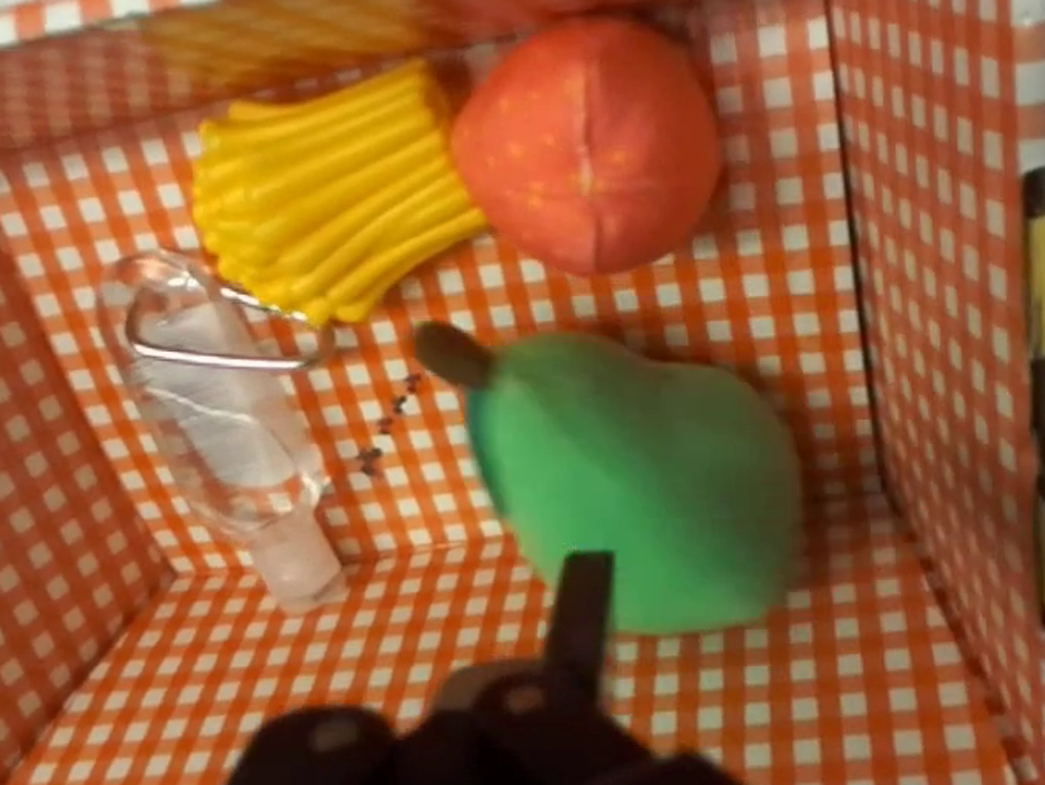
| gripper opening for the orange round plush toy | 5 cm |
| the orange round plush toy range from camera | 21 cm |
